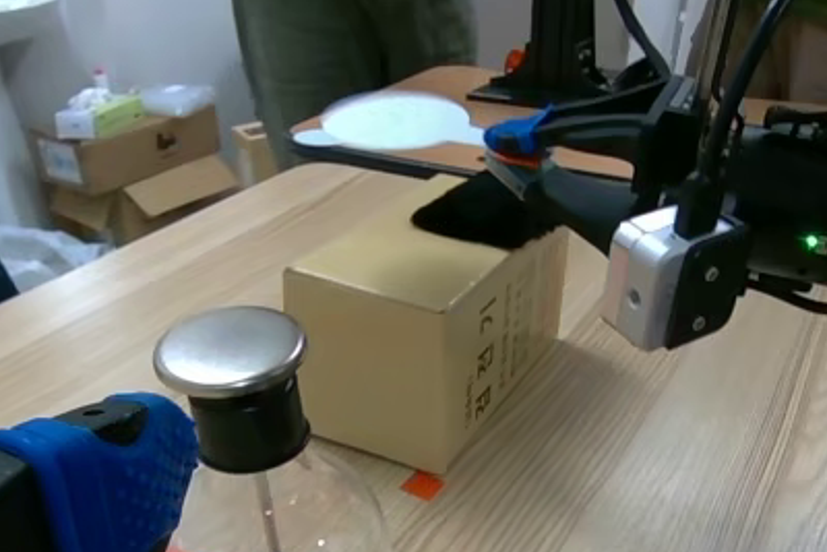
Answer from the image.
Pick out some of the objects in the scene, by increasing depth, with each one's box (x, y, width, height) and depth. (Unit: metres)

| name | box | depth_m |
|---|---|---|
| brown cardboard box | [283, 178, 283, 295] | 0.403 |
| brown cardboard box | [232, 122, 45, 64] | 2.015 |
| brown cardboard box | [33, 108, 188, 86] | 2.182 |
| brown cardboard box | [50, 155, 188, 89] | 2.185 |
| white plastic bag | [141, 85, 74, 33] | 2.220 |

